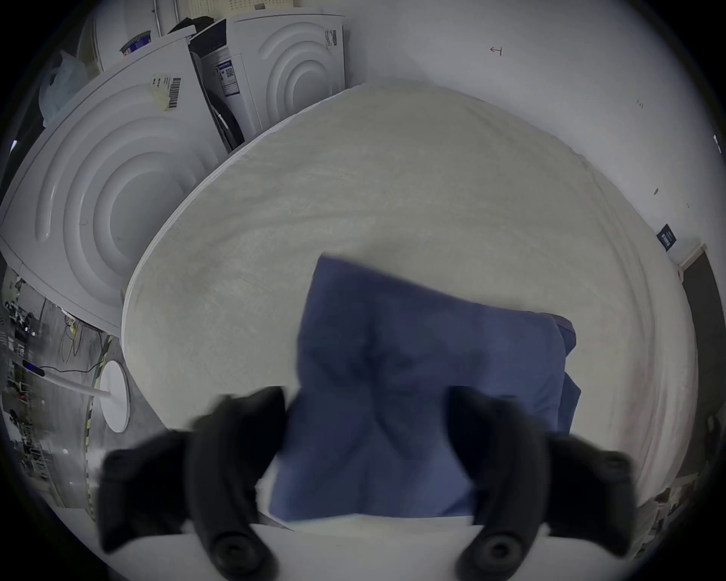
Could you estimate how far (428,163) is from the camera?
1.151ft

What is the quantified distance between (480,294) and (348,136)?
1.382 ft

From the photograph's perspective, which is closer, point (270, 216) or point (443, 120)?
point (270, 216)

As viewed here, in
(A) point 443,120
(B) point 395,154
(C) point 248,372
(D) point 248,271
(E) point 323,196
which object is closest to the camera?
(C) point 248,372

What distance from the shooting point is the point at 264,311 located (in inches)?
9.57

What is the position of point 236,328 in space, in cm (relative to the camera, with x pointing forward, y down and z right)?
(23.5, 4.6, -15.6)

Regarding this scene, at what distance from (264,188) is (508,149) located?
2.081ft

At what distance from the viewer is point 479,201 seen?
0.309 m

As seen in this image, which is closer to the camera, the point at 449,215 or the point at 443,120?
the point at 449,215

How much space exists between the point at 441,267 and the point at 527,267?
0.145 meters

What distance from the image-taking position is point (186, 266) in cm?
27.5

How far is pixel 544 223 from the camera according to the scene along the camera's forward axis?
299 millimetres

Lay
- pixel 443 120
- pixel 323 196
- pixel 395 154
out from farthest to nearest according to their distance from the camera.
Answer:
pixel 443 120
pixel 395 154
pixel 323 196

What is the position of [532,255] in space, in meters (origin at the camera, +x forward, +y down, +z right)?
(0.266, -0.056, 0.264)

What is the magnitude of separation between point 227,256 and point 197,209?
0.185 m

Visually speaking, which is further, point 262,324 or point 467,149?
point 467,149

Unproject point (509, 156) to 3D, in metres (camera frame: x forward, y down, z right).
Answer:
(0.406, -0.352, 0.381)

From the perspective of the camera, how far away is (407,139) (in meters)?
0.396

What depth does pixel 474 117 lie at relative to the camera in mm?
543

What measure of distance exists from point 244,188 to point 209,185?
0.137 m

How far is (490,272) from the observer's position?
252 millimetres

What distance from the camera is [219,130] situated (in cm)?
61.5

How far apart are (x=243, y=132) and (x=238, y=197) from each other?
732 millimetres
